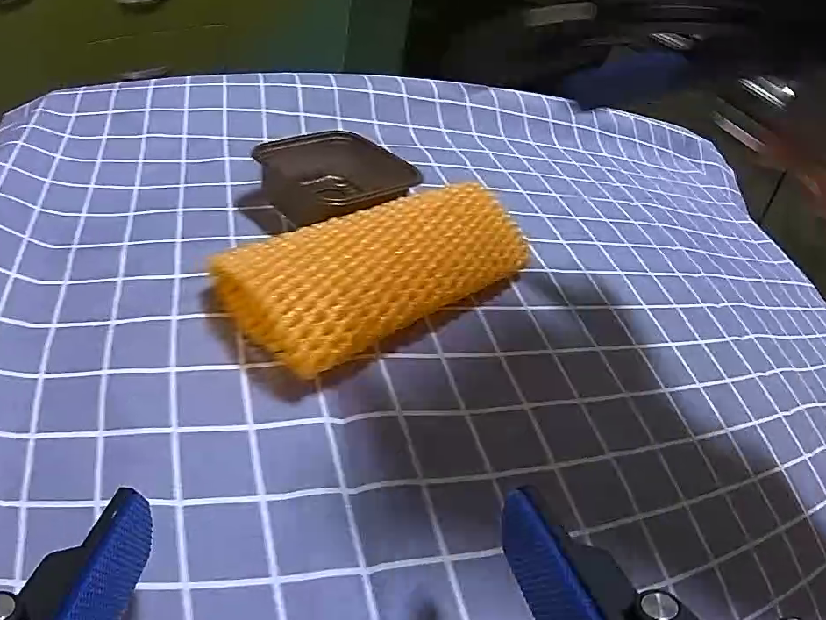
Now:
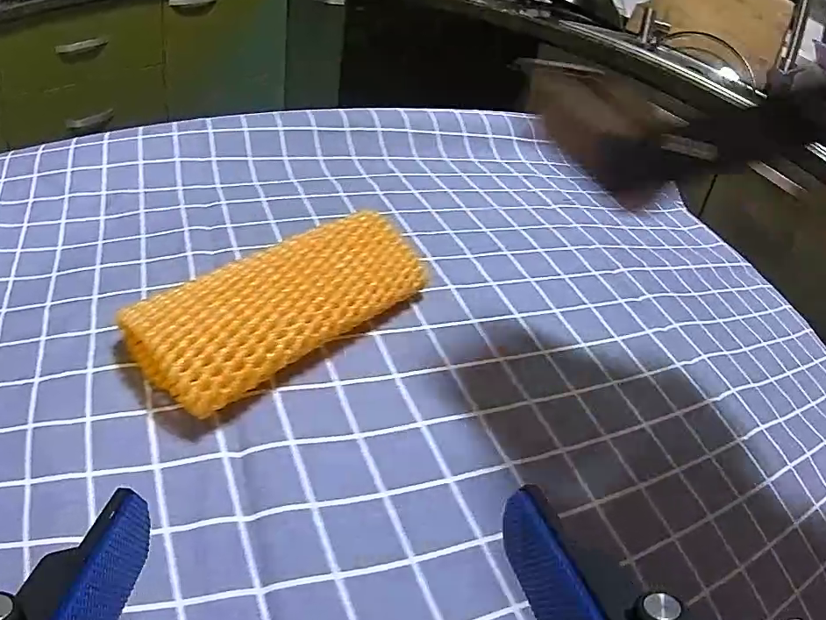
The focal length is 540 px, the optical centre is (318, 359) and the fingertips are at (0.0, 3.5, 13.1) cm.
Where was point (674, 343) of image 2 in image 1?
[749, 353]
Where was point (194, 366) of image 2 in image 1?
[304, 321]
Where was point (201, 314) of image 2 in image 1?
[310, 267]
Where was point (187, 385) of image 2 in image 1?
[295, 341]
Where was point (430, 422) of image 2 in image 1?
[534, 404]
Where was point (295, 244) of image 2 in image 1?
[404, 206]
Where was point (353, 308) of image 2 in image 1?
[463, 279]
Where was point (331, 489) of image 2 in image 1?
[439, 466]
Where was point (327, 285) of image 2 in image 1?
[438, 253]
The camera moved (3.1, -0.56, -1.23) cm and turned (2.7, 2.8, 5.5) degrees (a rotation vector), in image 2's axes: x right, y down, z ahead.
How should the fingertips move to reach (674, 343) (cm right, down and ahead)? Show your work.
Match in image 1: (749, 353)
Lens distortion: too large to triangulate
Depth ≈ 25.9 cm
Right of the camera ≈ 20.3 cm
Down from the camera ≈ -0.9 cm
From the fingertips = (right, down, depth) − fingertips = (20.3, -0.9, 25.9) − (0.0, 3.5, 13.1) = (20.3, -4.4, 12.8) cm
Between the fingers? no
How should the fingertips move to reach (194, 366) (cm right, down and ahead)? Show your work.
Match in image 1: (304, 321)
Lens distortion: small
Without the rotation = (304, 321) rotated by (-2.7, -2.8, -5.5) degrees = (275, 349)
Disparity in x = 275 − 194 = 81 px
Pixels from centre = 275 − 318 = -43 px
Depth = (focal length × move right − pixels from centre × move ahead) / disparity = (540 × 3.1 − (-43) × (-1.23)) / 81 = (1674 − 52.89) / 81 = 1621.11 / 81 = 20.0 cm
Right of the camera = (x − centre x) × depth / focal length = (194 − 318) × 20.0 / 540 = -4.6 cm
Down from the camera = (y − centre y) × depth / focal length = (366 − 359) × 20.0 / 540 = 0.3 cm
From the fingertips = (right, down, depth) − fingertips = (-4.6, 0.3, 20.0) − (0.0, 3.5, 13.1) = (-4.6, -3.2, 6.9) cm
Between the fingers? no
